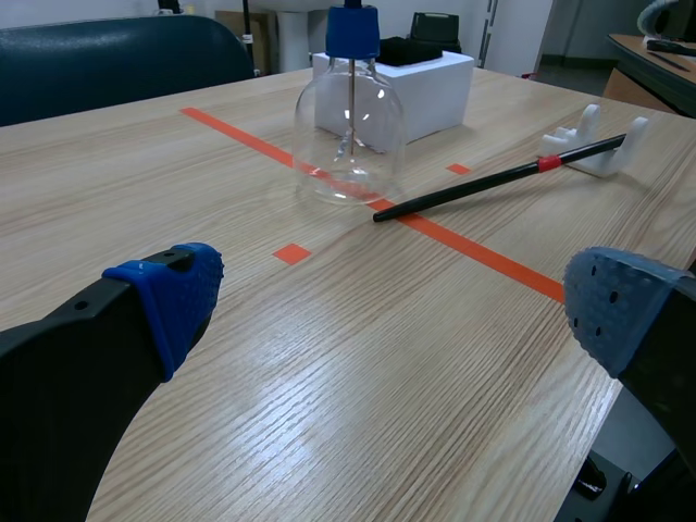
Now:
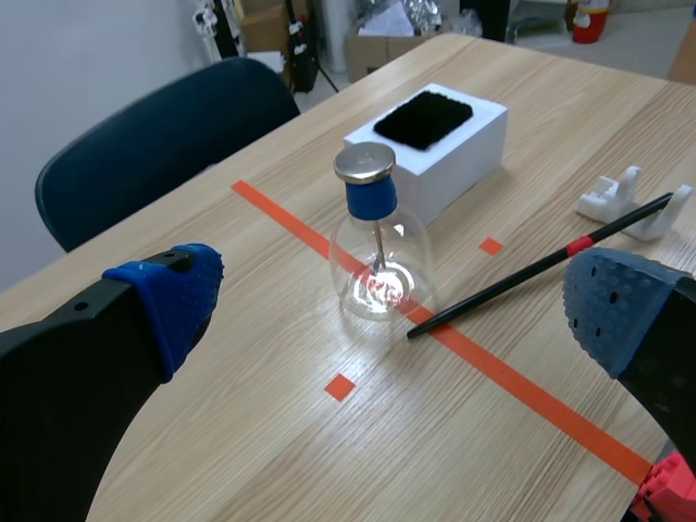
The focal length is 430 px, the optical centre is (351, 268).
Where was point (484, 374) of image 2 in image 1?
[460, 252]
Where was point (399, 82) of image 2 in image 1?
hidden
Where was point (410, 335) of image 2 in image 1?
[376, 218]
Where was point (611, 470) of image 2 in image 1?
hidden
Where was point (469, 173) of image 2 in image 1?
[435, 112]
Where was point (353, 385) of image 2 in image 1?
[309, 253]
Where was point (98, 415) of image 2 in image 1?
on the gripper
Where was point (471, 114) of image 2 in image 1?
[440, 55]
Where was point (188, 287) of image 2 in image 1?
on the gripper
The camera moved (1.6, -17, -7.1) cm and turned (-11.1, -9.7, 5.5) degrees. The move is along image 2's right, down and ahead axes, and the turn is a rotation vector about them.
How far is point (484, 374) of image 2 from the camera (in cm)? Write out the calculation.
Same point in image 1: (460, 252)
Lens distortion: small
With the camera's turn undone = (460, 252) rotated by (11.1, 9.7, -5.5) degrees = (540, 148)
Parallax in y = 148 - 374 = -226 px
Pixels from centre = 148 - 268 = -120 px
Depth = (focal length * move down - pixels from centre * move ahead) / parallax = (430 * (-17) - (-120) * (-7.1)) / (-226) = (-7310 - 852) / (-226) = -8162 / (-226) = 36.1 cm
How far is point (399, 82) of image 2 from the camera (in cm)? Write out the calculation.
Same point in image 1: hidden, so can't triangulate
Depth: about 71.8 cm
